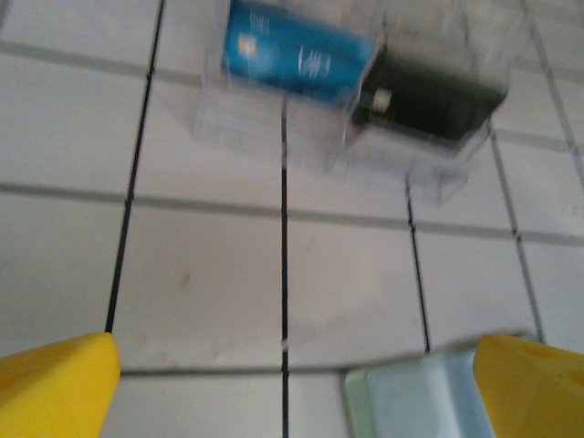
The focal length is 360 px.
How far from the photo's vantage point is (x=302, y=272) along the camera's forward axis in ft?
0.777

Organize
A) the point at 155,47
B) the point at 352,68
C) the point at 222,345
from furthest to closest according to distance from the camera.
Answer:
the point at 155,47 → the point at 352,68 → the point at 222,345

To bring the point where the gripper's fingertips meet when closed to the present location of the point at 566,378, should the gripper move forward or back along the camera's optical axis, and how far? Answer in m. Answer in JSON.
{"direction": "back", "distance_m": 0.025}

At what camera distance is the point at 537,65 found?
392 mm

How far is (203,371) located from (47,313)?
3.50 inches

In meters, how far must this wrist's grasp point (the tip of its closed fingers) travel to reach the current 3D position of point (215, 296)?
0.132

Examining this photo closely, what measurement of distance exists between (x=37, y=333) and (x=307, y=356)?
0.485 ft

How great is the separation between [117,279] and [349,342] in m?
0.145

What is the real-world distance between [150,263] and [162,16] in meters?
0.197

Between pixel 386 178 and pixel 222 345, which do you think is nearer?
pixel 222 345

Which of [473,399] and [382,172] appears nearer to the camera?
[473,399]

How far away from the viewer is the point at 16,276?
0.193 m

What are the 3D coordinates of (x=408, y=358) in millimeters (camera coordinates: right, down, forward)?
(77, 90, 235)

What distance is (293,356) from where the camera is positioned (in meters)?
0.217

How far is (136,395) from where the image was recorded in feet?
0.618

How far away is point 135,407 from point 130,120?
0.176m

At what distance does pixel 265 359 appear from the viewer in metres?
0.212

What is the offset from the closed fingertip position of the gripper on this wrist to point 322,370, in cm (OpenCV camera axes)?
(1.8, 5.7, 12.4)

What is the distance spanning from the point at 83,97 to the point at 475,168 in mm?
311

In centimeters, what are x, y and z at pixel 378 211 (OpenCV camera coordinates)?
(6.6, -0.7, 26.9)

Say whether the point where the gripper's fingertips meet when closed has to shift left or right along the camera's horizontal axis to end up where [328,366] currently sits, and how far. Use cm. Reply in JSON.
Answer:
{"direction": "right", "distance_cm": 2.2}

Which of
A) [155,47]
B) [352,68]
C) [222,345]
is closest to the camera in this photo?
[222,345]

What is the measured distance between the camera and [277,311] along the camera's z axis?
224 millimetres

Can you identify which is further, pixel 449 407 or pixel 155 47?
pixel 155 47

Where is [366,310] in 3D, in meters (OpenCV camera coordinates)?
(0.050, 0.059, 0.239)

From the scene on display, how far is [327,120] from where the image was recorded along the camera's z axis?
0.286 metres

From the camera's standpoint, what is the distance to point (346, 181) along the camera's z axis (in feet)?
0.889
